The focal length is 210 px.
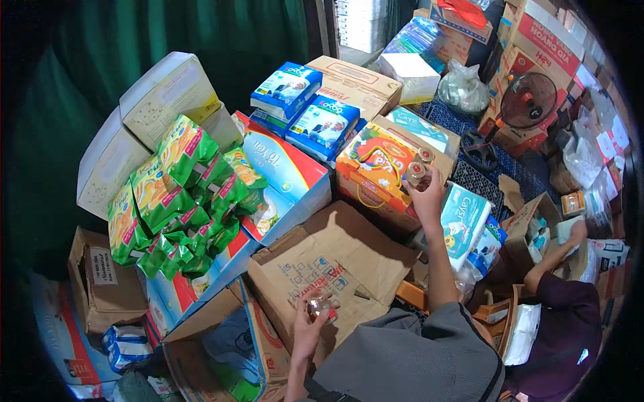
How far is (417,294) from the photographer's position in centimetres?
49.2

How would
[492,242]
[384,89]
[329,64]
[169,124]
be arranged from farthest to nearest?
[329,64]
[384,89]
[492,242]
[169,124]

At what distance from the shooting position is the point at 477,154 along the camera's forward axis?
122.6cm

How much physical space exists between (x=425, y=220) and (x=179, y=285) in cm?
74.2

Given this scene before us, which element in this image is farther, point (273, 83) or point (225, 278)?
point (273, 83)

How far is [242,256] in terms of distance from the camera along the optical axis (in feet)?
1.775

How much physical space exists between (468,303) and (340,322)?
921 millimetres

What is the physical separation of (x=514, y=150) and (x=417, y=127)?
1.387 meters

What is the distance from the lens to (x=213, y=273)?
49.9 cm

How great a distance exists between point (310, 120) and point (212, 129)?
318mm

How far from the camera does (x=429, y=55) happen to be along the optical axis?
1222 mm

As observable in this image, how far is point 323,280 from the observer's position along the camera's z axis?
55.8cm

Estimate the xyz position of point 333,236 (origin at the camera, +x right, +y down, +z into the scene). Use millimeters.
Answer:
(28, 119, 654)

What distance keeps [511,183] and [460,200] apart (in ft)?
3.523

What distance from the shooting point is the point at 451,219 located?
2.057 feet

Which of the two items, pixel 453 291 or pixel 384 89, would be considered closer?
pixel 453 291

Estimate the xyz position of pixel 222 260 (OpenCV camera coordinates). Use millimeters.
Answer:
(-292, 176, 520)

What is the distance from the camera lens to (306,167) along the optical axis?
1.973 feet

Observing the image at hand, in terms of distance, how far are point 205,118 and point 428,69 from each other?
3.374 feet

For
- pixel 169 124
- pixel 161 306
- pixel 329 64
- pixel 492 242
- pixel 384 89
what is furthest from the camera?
pixel 329 64

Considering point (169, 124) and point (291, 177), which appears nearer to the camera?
point (169, 124)

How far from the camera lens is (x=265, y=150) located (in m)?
0.652

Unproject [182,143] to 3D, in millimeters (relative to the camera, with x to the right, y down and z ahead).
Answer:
(-270, -106, 313)
